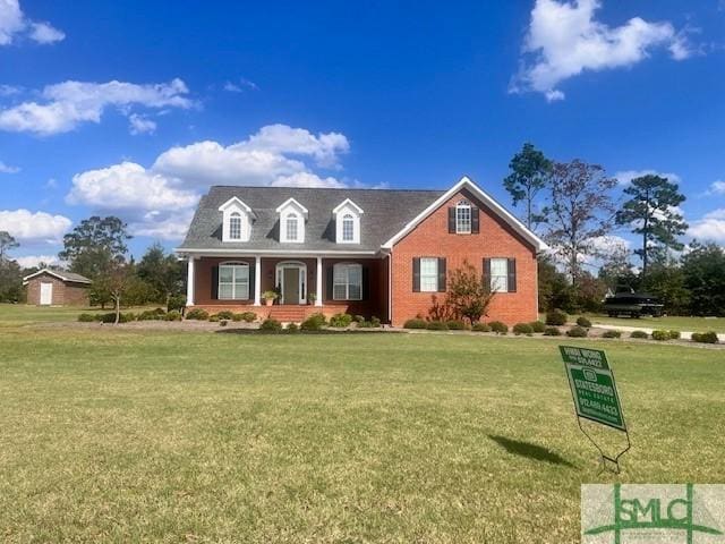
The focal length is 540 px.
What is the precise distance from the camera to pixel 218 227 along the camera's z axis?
29.0 metres

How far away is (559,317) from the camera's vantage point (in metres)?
25.7

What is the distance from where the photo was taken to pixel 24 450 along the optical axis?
5.64 metres

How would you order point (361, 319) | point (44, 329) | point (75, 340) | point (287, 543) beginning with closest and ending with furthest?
point (287, 543) → point (75, 340) → point (44, 329) → point (361, 319)

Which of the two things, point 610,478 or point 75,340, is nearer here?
point 610,478

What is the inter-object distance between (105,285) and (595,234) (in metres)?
35.0

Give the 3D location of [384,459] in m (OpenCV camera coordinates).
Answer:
(0.22, 1.90, 5.45)

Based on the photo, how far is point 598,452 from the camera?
231 inches

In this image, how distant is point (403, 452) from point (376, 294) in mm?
22577

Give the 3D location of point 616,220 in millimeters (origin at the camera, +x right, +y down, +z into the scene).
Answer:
(21269, -4311, 45031)

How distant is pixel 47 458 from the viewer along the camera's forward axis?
539cm

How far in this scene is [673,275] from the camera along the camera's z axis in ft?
142

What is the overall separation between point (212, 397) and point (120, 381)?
2.52 m

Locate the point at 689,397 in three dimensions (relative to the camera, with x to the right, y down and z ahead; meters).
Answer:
(5.53, 2.12, 9.11)

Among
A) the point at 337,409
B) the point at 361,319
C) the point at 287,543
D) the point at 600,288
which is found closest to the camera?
the point at 287,543

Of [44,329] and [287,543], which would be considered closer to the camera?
[287,543]

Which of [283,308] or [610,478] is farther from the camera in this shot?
[283,308]

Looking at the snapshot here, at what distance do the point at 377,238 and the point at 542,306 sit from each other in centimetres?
1543

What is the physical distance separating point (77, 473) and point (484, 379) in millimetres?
7553

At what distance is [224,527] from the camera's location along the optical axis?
156 inches

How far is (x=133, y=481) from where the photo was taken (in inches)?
189

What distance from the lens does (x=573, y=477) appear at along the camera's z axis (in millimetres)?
5094

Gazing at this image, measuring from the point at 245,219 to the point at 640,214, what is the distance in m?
44.0
